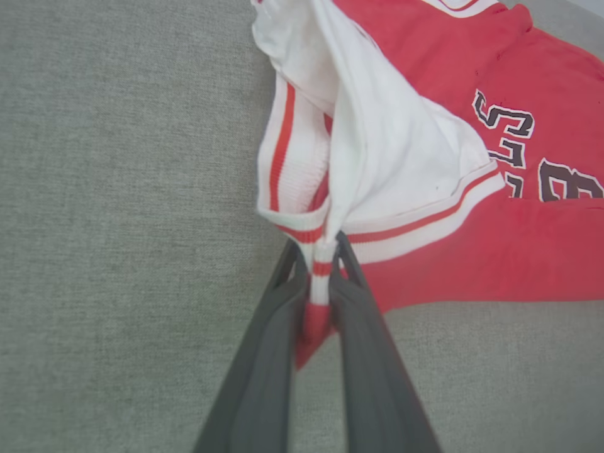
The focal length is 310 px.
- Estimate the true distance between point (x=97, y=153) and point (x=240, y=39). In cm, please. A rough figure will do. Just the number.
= 11
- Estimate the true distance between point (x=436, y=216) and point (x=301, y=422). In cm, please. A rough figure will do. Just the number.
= 12
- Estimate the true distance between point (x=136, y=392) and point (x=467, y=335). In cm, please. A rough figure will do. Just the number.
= 18
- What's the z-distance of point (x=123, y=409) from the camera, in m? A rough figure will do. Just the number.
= 0.14
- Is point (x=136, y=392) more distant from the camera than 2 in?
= Yep
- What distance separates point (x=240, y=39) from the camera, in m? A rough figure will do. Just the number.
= 0.19
